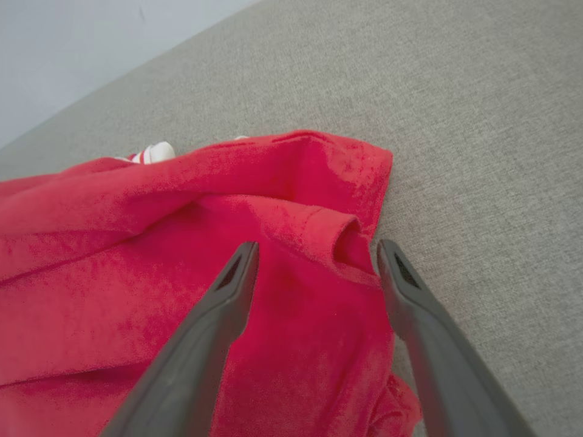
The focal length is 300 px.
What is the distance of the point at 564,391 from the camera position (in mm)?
91

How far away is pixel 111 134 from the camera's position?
0.28m

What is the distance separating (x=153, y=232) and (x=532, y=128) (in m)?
0.19

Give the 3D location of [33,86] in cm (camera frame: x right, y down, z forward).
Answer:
(-40.6, -20.8, 51.2)

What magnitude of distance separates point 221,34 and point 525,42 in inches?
10.25

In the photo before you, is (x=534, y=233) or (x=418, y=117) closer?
(x=534, y=233)

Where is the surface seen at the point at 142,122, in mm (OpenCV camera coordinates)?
(-122, -79, 264)

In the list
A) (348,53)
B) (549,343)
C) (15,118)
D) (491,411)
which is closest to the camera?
(491,411)

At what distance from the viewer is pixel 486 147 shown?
13.7 centimetres

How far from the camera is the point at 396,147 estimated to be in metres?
0.15

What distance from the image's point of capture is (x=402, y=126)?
160mm

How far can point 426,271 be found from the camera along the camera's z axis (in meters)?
0.12

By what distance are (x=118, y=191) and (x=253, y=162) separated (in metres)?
0.06

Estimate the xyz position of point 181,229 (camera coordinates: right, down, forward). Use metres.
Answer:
(-0.051, 0.005, 0.147)

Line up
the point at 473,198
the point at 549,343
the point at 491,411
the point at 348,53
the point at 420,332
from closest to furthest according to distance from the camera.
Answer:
the point at 491,411 < the point at 420,332 < the point at 549,343 < the point at 473,198 < the point at 348,53

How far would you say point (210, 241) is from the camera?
0.14 meters

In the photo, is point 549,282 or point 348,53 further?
point 348,53

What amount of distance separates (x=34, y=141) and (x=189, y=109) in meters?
0.23

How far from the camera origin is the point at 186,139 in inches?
8.82

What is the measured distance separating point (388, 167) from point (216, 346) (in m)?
0.11

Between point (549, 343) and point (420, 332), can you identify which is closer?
point (420, 332)

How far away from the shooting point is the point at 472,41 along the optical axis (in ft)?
0.56

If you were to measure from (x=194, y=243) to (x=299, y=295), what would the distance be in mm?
56
